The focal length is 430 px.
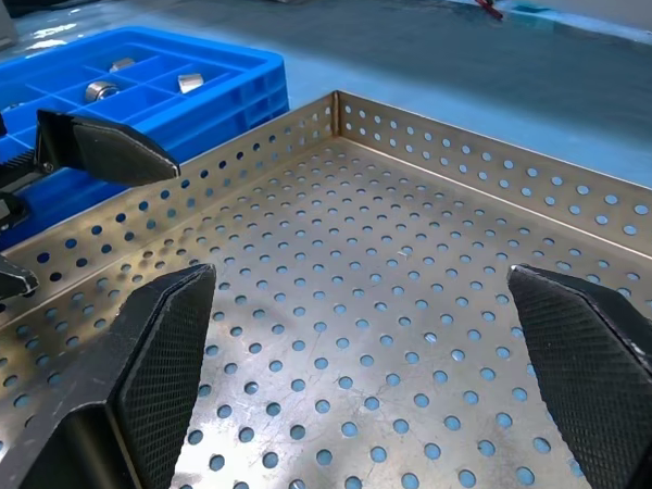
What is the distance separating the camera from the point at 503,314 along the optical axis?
0.718ft

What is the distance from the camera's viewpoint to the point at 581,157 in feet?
0.998

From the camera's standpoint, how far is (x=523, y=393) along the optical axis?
0.188 metres

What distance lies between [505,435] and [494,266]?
96 millimetres

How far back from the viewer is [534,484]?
162 millimetres

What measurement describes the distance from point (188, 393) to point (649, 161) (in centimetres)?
34.0

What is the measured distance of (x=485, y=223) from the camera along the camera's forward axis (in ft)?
0.877

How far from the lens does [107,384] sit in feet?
0.191

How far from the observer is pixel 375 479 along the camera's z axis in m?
0.165

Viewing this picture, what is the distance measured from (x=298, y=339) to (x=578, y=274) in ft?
0.511

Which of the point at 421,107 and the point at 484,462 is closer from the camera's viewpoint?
the point at 484,462

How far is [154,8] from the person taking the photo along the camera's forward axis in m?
0.725

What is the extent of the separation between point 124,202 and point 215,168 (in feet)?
0.205

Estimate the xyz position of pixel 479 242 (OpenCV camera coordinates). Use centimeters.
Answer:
(9.1, -0.1, 25.6)

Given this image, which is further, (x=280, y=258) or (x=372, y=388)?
(x=280, y=258)

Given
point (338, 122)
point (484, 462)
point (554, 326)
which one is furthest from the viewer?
point (338, 122)

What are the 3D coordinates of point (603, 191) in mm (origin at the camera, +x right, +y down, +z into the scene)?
(154, -29, 240)

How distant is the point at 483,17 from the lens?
566 millimetres

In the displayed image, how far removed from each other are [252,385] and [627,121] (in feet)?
1.151

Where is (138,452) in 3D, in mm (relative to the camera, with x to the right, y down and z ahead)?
(-28, 31, 62)

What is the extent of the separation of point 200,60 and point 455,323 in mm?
321

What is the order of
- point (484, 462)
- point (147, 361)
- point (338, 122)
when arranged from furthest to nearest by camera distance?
point (338, 122), point (484, 462), point (147, 361)

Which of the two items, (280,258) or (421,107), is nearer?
(280,258)
